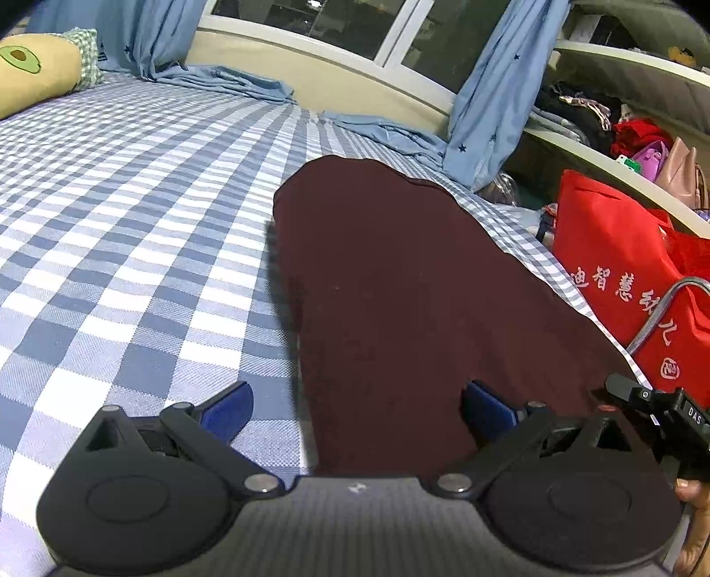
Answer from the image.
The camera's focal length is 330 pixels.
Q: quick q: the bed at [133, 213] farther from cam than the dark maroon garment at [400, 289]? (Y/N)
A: Y
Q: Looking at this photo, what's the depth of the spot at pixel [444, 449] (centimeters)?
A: 12.8
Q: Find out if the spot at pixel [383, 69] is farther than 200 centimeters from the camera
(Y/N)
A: N
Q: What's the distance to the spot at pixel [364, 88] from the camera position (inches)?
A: 44.8
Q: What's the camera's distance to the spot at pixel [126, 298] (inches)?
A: 6.0
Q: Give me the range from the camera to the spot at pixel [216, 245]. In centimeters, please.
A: 22.8
